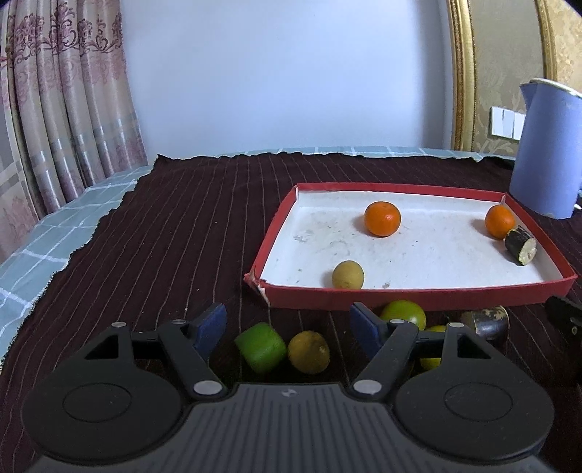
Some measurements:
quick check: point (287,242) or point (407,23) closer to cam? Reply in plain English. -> Point (287,242) is nearer.
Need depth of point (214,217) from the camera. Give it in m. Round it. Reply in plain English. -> I'd estimate 0.38 meters.
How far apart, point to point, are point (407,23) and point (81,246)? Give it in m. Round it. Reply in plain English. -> Just about 1.02 meters.
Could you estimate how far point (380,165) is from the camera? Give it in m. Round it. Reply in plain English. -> 0.50 meters.
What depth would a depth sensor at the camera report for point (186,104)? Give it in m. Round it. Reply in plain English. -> Approximately 0.91 meters.
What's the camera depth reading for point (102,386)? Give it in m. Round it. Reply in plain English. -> The camera is 0.05 meters from point (102,386).
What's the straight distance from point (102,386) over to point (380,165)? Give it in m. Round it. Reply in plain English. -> My estimate is 0.54 meters.
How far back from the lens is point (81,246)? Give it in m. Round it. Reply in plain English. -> That's 0.35 meters.
